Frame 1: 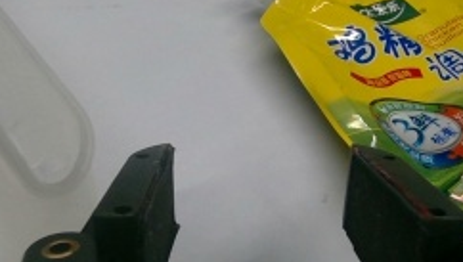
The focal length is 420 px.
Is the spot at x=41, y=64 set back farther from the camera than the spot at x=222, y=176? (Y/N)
Y
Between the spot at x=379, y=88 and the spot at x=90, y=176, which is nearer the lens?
spot at x=90, y=176
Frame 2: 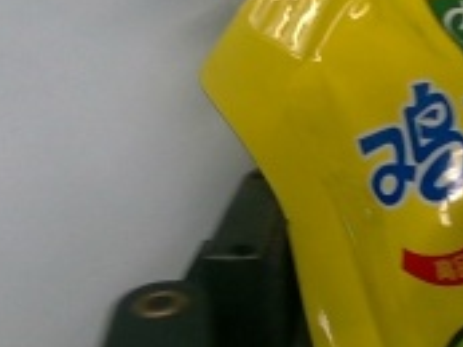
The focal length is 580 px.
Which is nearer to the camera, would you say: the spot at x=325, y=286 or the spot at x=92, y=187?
spot at x=325, y=286
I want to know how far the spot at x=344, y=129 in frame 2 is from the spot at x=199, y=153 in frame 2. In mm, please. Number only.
32
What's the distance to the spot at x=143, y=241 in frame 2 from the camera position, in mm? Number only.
117
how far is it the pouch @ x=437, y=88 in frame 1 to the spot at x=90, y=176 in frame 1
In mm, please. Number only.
145
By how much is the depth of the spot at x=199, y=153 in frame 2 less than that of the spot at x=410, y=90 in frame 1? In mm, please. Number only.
54
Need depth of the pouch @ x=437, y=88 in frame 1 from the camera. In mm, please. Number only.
178
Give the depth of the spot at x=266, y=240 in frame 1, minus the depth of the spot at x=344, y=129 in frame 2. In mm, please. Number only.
24
